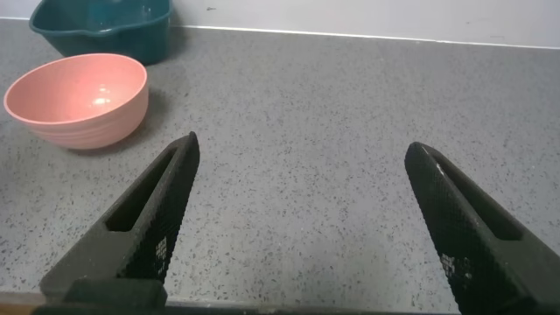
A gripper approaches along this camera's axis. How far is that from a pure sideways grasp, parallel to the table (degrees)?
About 46 degrees
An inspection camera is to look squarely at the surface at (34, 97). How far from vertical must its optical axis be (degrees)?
About 64 degrees
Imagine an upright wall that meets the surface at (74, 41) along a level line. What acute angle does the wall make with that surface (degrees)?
About 18 degrees
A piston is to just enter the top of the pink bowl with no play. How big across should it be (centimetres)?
About 13.5 cm
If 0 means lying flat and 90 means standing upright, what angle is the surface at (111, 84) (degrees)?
About 58 degrees
